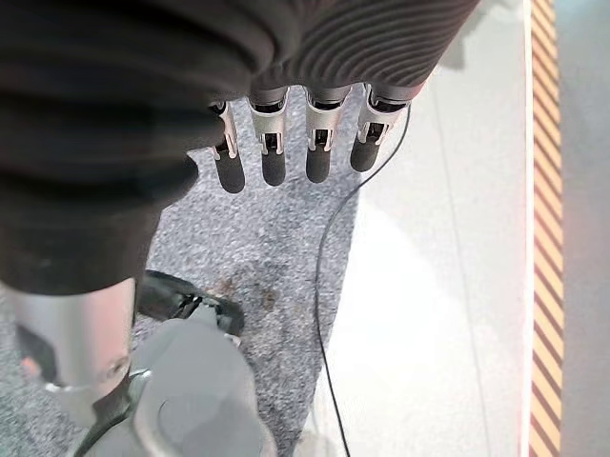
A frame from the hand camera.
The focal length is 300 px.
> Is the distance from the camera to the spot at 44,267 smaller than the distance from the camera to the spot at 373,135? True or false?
True.
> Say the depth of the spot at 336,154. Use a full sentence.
The spot at 336,154 is at a depth of 23.5 in.
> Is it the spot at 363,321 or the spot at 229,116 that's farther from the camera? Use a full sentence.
Of the spot at 363,321 and the spot at 229,116, the one sitting further away is the spot at 363,321.
